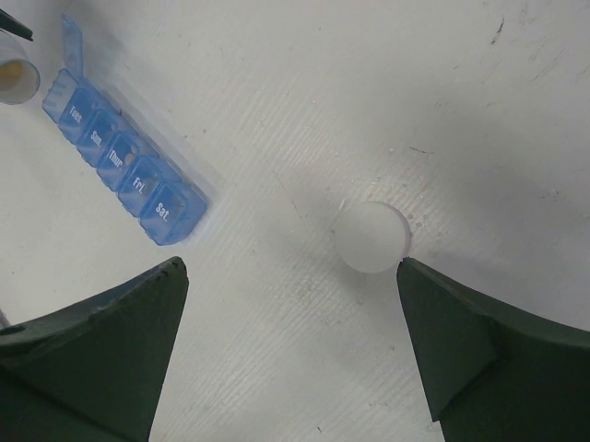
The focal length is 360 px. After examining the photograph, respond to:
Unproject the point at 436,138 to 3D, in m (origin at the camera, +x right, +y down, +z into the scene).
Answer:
(0.075, -0.045, 0.191)

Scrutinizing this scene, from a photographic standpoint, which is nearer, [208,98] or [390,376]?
[390,376]

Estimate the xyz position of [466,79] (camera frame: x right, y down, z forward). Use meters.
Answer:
(0.089, -0.075, 0.185)

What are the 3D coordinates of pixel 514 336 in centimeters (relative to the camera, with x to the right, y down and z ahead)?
(4.5, 2.3, 7.3)

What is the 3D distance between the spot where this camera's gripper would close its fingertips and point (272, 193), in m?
0.09

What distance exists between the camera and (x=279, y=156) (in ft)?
0.75

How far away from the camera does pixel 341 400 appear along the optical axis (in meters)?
0.21

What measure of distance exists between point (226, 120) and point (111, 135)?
0.09 meters

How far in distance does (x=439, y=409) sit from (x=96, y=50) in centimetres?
34.6

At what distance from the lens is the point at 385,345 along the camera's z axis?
201 millimetres

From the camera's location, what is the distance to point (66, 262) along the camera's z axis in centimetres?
31.0

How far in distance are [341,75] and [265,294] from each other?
0.469 ft

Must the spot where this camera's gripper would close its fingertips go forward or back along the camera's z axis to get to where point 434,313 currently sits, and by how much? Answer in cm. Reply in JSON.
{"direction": "back", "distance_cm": 3.6}

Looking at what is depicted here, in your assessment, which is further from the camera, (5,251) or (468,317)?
(5,251)

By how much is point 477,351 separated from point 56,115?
32.6 cm

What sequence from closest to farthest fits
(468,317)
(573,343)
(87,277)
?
1. (573,343)
2. (468,317)
3. (87,277)

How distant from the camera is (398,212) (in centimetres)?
19.6

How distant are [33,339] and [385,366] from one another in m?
0.18

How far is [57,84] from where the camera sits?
0.926 feet

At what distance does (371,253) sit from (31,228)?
31.5cm

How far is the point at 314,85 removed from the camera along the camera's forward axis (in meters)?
0.22

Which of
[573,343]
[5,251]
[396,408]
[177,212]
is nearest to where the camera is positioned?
[573,343]

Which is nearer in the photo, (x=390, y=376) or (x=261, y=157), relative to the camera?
(x=390, y=376)

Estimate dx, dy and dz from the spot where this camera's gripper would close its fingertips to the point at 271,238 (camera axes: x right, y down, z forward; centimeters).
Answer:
(-1.4, -0.8, 8.0)

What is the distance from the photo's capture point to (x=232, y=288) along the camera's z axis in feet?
0.79

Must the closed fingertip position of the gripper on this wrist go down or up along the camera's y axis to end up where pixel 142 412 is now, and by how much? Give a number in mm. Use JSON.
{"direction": "down", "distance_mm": 39}

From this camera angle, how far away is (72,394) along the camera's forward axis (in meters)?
0.07
